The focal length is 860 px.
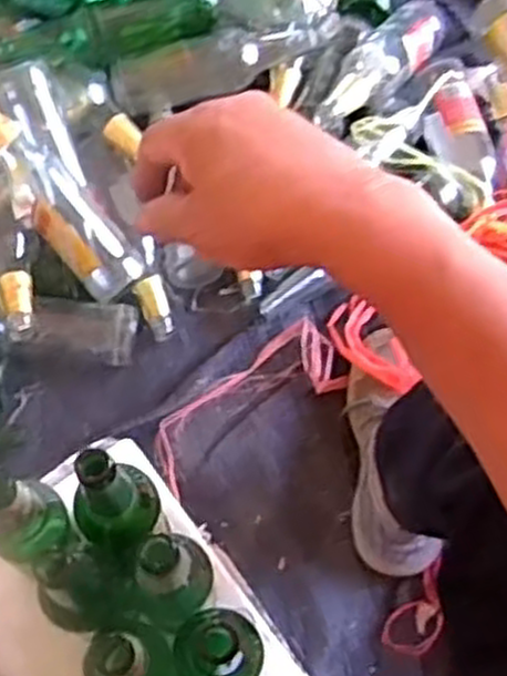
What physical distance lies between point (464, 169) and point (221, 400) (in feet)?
1.293

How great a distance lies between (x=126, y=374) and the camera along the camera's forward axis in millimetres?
1002

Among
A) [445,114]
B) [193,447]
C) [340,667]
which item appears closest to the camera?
[340,667]

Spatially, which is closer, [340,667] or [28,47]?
[340,667]

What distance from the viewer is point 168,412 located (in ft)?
3.143

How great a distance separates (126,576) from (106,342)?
0.398 m

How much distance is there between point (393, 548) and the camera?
86.5 cm

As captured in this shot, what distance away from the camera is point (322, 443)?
947 millimetres

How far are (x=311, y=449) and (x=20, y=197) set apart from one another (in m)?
0.416

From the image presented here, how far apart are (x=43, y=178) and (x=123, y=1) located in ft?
0.720

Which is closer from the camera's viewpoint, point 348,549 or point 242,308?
point 348,549

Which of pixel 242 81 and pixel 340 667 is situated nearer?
pixel 340 667

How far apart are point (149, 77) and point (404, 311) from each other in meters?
0.784

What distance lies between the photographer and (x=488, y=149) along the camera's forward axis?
3.467ft

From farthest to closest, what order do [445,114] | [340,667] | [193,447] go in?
[445,114] → [193,447] → [340,667]

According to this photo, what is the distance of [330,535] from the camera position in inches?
36.06

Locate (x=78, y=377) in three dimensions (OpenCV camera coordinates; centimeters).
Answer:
(-20.6, 4.7, 99.2)

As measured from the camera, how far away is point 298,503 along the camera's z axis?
919 millimetres

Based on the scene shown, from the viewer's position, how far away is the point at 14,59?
3.276ft

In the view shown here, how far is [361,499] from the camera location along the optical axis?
0.889 metres

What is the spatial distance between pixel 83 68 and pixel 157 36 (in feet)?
0.359

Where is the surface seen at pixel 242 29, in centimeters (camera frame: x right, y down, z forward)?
(-1.7, -35.4, 107.2)

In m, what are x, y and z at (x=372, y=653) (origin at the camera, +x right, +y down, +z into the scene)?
(0.122, 0.323, 0.857)
